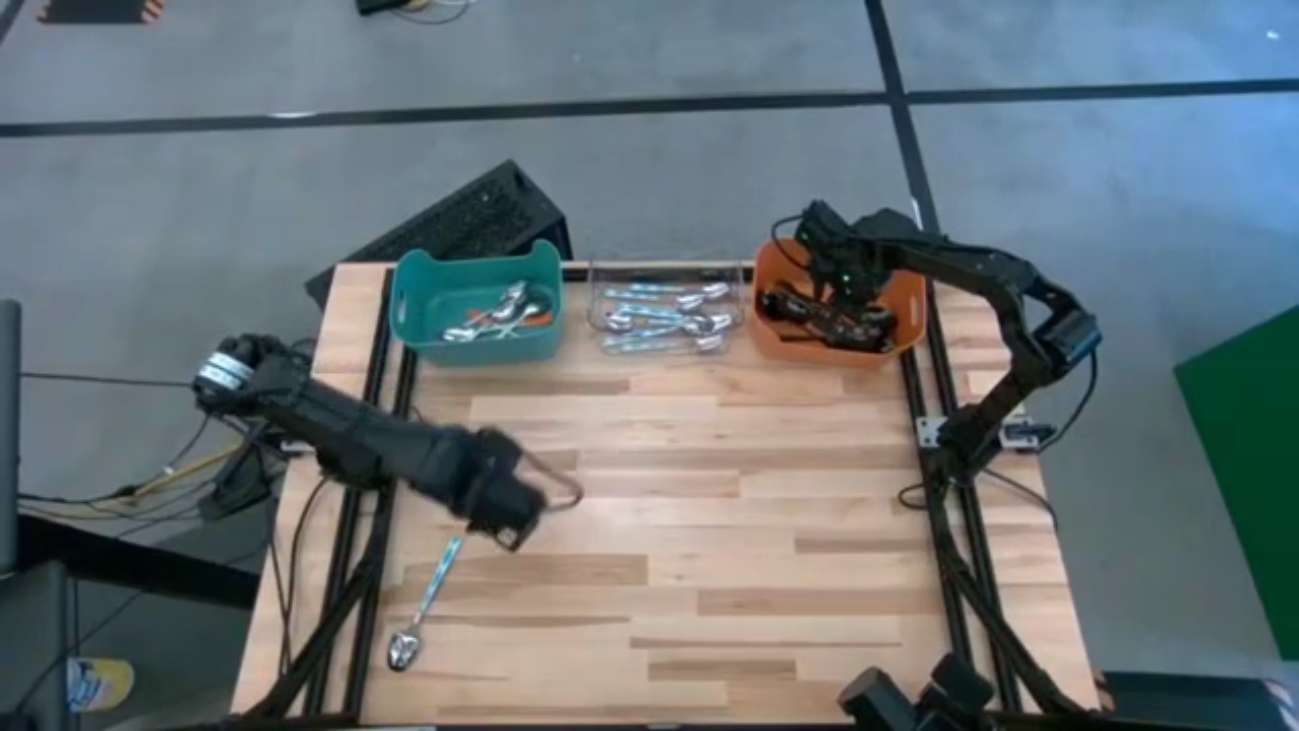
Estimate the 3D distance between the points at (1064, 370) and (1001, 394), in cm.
12.4
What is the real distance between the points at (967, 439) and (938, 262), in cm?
28.0
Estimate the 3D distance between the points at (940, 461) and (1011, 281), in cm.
35.1
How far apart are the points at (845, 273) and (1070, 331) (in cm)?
29.0
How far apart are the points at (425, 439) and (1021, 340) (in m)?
0.636
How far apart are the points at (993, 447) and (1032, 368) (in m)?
0.293
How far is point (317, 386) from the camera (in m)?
0.644
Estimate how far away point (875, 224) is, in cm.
82.6
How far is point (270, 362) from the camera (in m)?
0.640
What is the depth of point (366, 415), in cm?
64.9
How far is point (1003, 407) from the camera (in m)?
0.812
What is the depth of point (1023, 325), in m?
0.687
